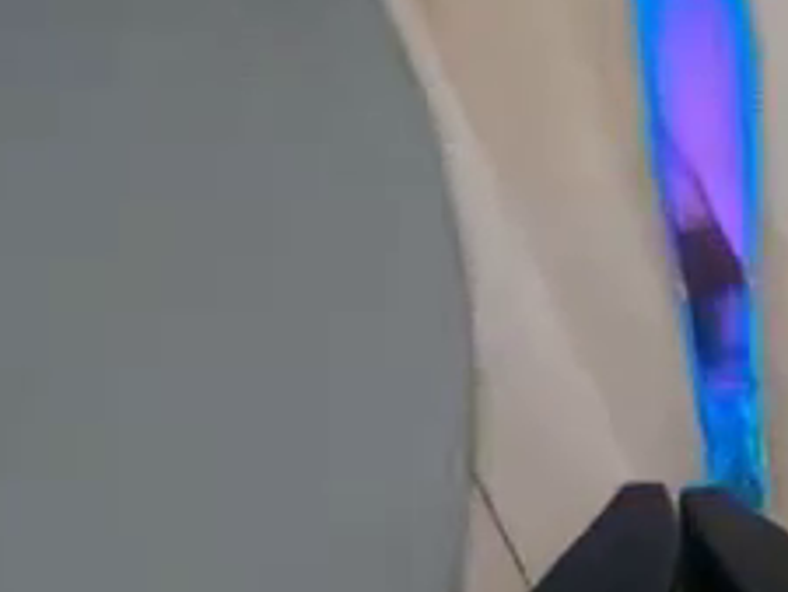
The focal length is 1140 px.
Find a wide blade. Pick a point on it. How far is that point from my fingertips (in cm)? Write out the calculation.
Where the fingertips would meet: at (664, 525), depth ≈ 10.9 cm
Wide blade: at (674, 12), depth ≈ 21.5 cm
Forward = object depth - fingertip depth = 21.5 - 10.9 = 10.6 cm
Right of the fingertips ≈ 1.2 cm
Down from the fingertips ≈ -7.9 cm
Total distance = √(forward² + right² + down²) = √(10.6² + 1.2² + (-7.9)²) = 13.3 cm
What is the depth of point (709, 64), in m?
0.212
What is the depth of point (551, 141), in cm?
21.4
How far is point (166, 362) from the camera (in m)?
0.218
